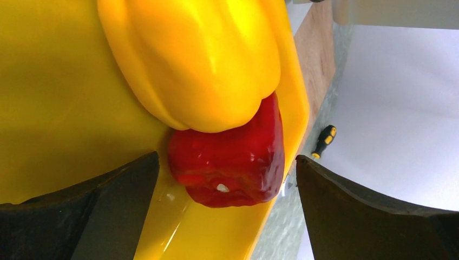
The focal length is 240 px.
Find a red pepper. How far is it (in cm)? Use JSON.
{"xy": [227, 163], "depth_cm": 12.9}
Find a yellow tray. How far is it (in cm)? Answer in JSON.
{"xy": [78, 128], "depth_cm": 11.4}
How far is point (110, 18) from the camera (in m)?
0.087
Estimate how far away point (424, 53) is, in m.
0.474
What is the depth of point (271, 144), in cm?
13.2
